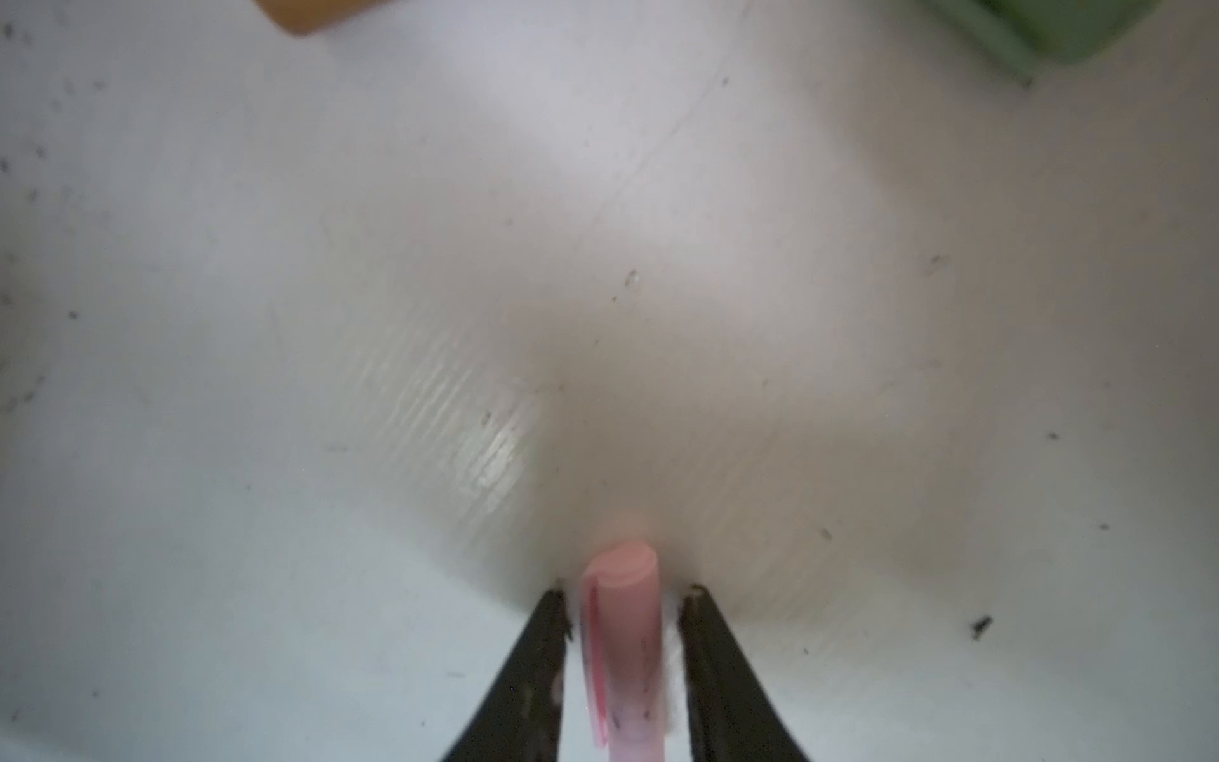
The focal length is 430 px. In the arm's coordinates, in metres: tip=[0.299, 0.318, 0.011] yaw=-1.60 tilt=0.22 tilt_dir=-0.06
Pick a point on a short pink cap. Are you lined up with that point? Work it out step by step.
Short pink cap: pixel (626, 647)
Where the gripper would land: (620, 613)
Error right in the image: about 0.001 m
Error up in the image: about -0.002 m
Image right, in the arm's axes = (cos(yaw), sin(yaw)) = (cos(-1.60), sin(-1.60)) = (-0.029, -1.000)
Image up, in the arm's axes = (-sin(yaw), cos(yaw)) = (1.000, -0.029)
Move = error right * image right + error up * image up = 0.001 * (-0.029, -1.000) + (-0.002) * (1.000, -0.029) = (-0.002, -0.001) m
Target = tip + move = (0.299, 0.318) + (-0.002, -0.001) = (0.297, 0.317) m
Length of the move = sqrt((-0.002)^2 + (-0.001)^2) = 0.002 m
Lined up (within 0.02 m)? 0.002 < 0.02, so yes
